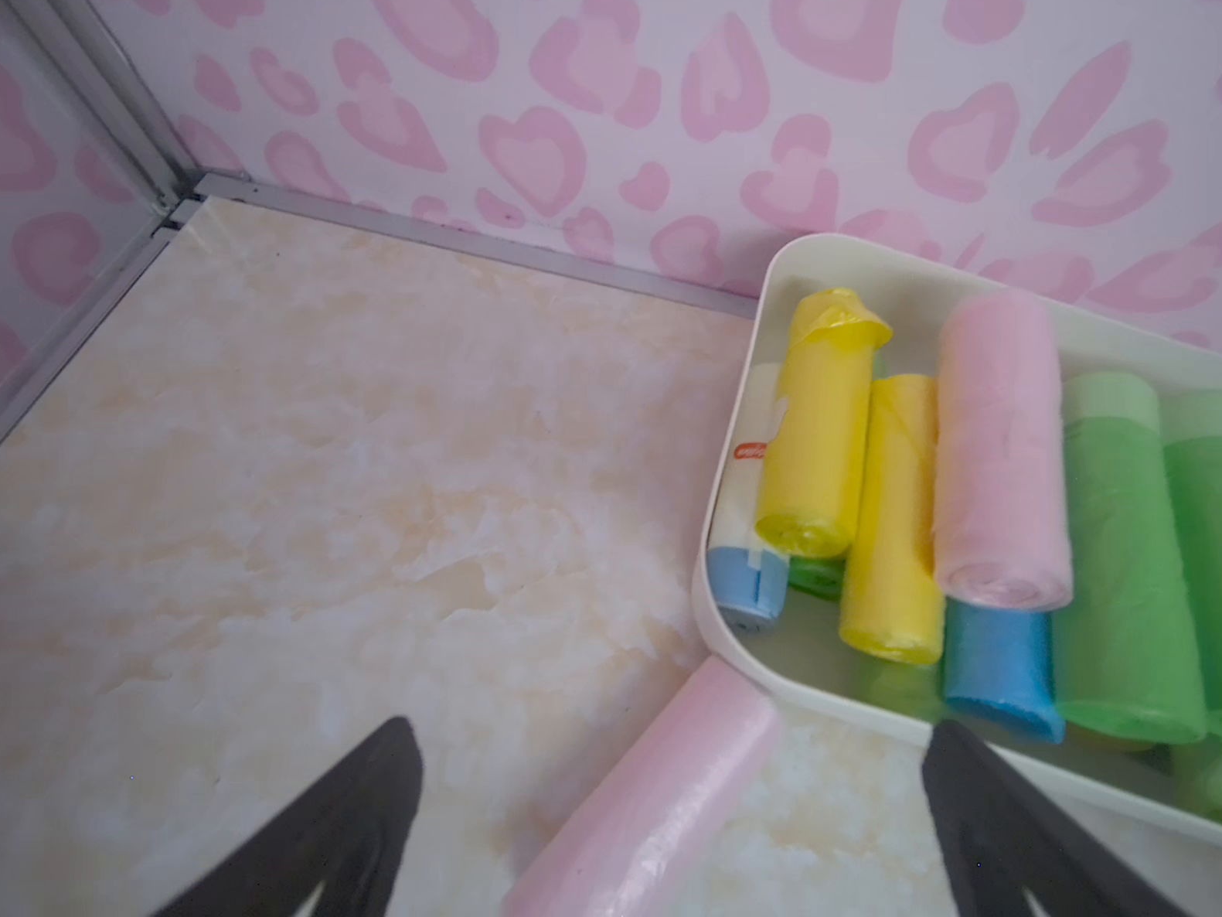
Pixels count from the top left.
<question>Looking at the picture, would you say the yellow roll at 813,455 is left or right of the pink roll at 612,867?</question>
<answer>Right</answer>
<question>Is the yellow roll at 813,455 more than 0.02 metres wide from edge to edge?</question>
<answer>Yes</answer>
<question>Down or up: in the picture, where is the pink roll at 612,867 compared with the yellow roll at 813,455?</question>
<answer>Down</answer>
